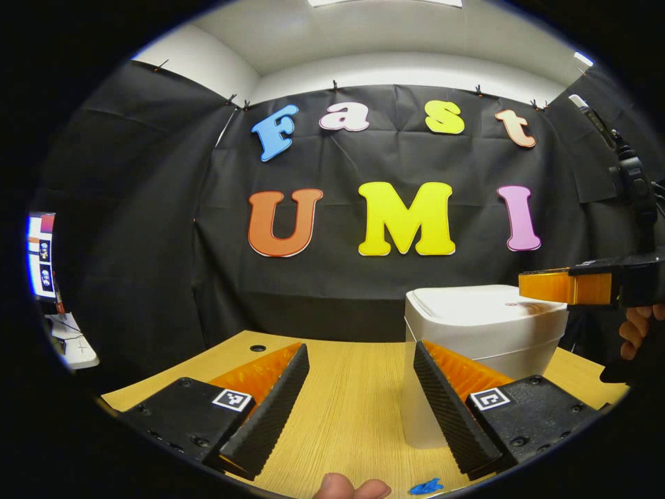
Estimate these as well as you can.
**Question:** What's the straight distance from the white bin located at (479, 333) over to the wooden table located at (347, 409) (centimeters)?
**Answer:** about 33.8 cm

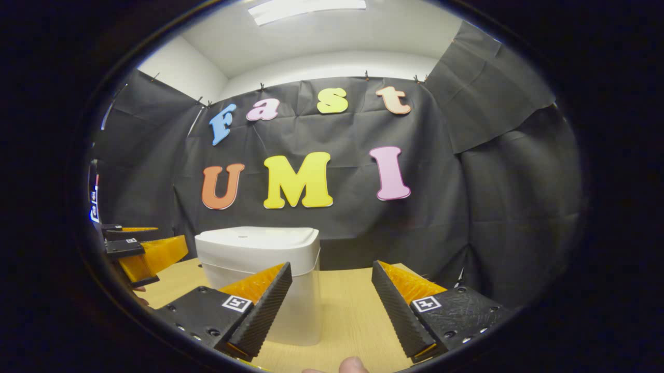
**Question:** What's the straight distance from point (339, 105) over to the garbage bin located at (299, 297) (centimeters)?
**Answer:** about 101.6 cm

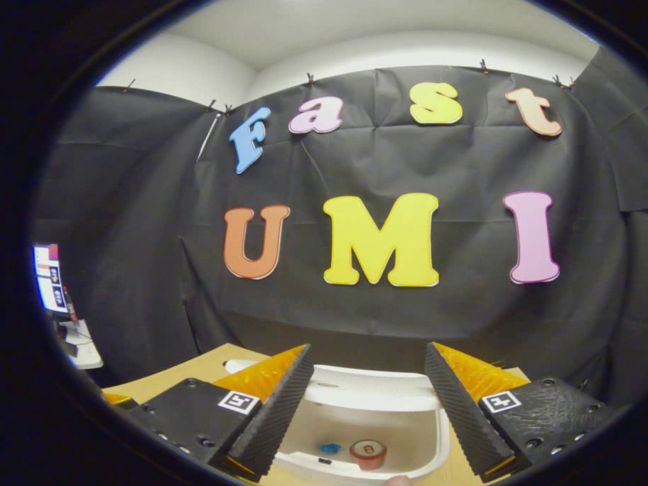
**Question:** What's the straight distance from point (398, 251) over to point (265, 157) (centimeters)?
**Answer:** about 67.8 cm

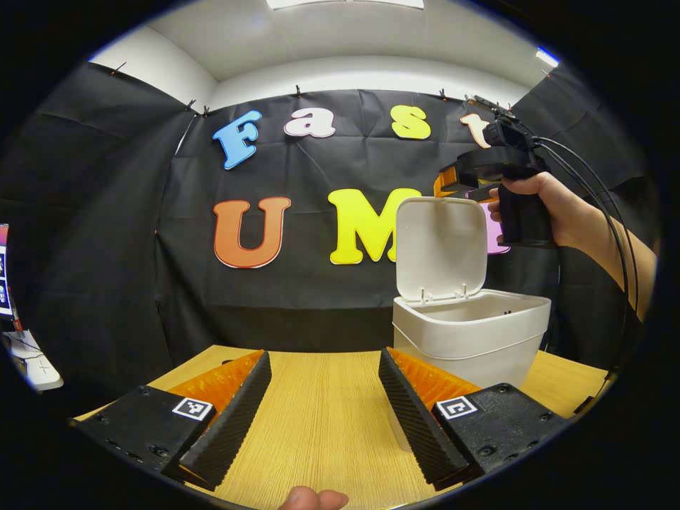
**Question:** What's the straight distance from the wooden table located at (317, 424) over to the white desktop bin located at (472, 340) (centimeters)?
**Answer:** about 33.5 cm

